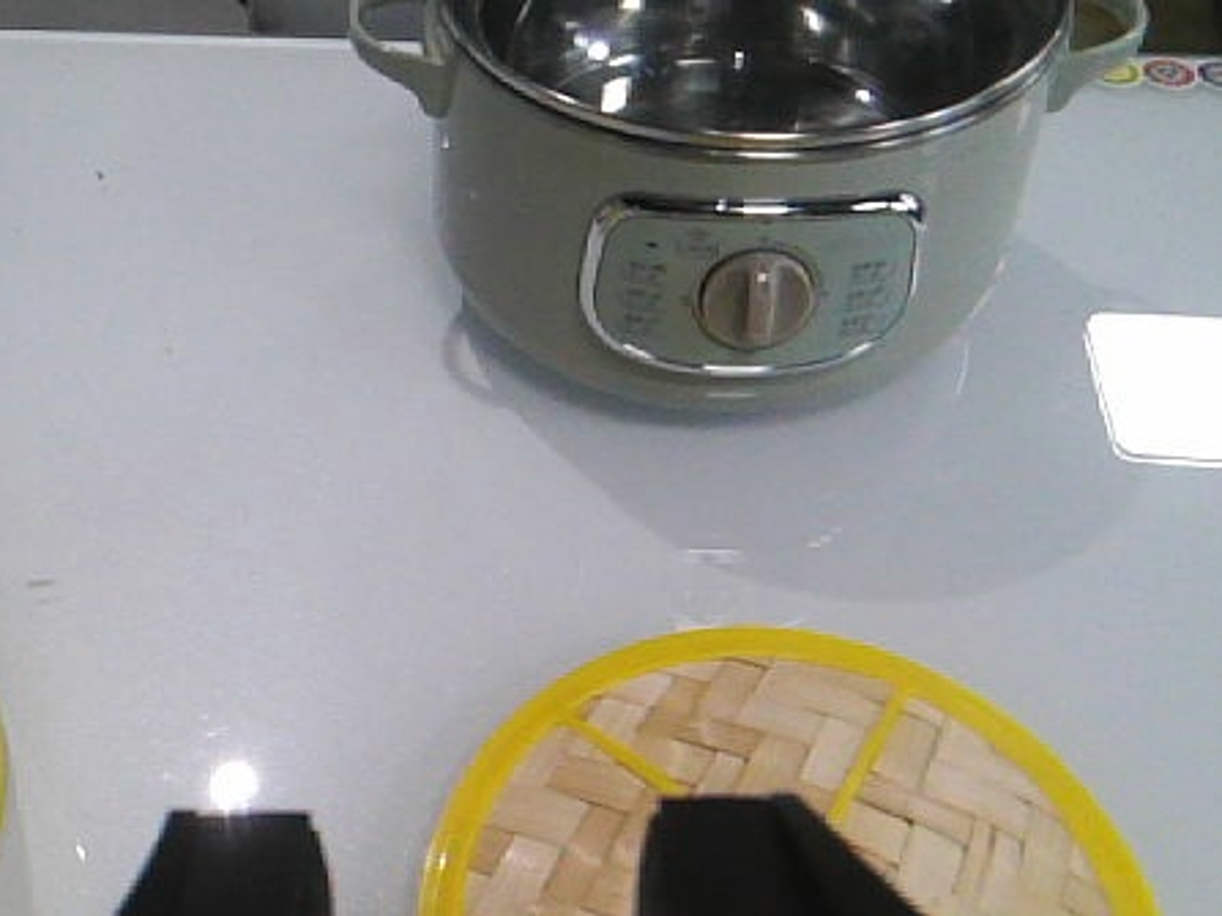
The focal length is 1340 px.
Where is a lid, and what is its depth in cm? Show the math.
Position in the image: (867, 28)
Opposite edges: (452, 31), (1064, 31)
Apparent size = 1064 - 452 = 612 px
Physical size: about 21.8 cm
Distance from the camera = focal length * physical size / apparent size = 1340 * 21.8 / 612 = 47.7 cm
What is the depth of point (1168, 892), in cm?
42.8
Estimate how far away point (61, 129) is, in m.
0.715
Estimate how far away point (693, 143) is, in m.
0.451
